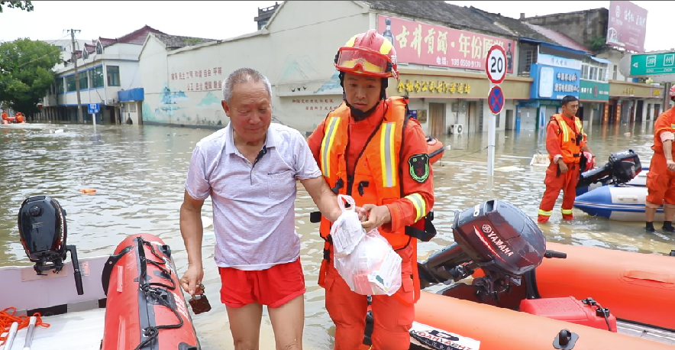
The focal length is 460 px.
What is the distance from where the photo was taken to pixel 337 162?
7.18 feet

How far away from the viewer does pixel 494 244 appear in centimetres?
268

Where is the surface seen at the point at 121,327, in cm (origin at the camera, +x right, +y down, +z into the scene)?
(-99, 70, 209)

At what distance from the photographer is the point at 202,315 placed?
3621 mm

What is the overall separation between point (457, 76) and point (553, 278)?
19.4 metres

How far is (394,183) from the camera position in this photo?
2.09 metres

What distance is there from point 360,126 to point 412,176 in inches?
14.0

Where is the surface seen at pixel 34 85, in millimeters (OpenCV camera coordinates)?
(-29501, -8668, 44375)

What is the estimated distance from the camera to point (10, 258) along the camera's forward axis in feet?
15.9

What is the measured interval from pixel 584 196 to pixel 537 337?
4.89 meters

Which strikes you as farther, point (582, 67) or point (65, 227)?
point (582, 67)

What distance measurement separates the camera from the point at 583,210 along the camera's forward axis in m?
6.44

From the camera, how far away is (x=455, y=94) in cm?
2155

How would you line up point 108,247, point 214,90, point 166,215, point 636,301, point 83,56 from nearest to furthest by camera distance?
1. point 636,301
2. point 108,247
3. point 166,215
4. point 214,90
5. point 83,56

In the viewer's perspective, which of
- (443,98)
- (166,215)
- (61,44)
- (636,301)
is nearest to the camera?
(636,301)

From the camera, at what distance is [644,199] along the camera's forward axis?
6066 mm

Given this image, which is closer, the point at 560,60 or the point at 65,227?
the point at 65,227

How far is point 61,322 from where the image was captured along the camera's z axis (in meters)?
3.20

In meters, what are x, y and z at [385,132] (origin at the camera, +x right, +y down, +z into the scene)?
(0.22, -0.20, 2.10)

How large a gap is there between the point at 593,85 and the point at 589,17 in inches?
306

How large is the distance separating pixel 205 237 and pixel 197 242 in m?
3.41

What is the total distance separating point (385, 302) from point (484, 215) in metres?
0.94

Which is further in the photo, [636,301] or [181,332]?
[636,301]
